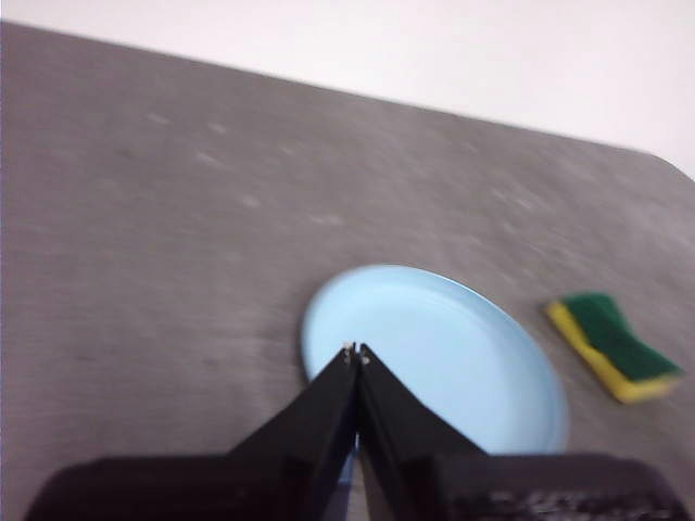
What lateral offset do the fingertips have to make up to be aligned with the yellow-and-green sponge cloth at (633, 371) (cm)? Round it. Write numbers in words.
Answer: Twenty-four centimetres to the right
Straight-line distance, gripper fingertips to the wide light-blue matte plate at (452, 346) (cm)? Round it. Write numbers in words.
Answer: Twenty-nine centimetres
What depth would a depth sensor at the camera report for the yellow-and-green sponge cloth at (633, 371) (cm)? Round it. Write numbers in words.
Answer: Forty-three centimetres
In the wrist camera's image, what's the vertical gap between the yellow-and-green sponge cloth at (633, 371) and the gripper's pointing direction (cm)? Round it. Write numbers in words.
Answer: Seventeen centimetres down
